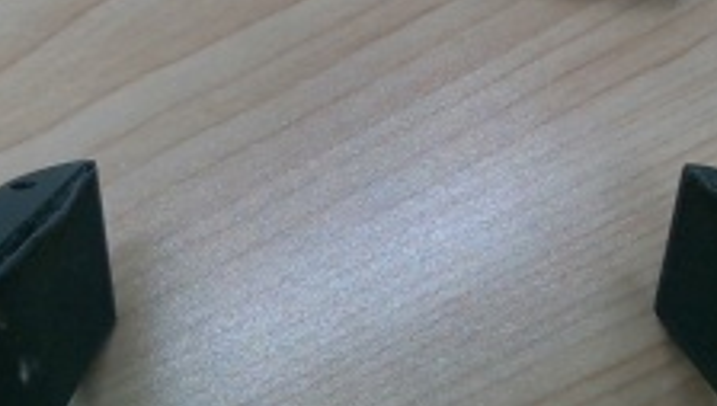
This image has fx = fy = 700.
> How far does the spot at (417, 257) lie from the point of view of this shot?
10.9 cm
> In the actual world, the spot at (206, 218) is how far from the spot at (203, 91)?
2.4 cm
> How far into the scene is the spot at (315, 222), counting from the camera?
11.0 cm
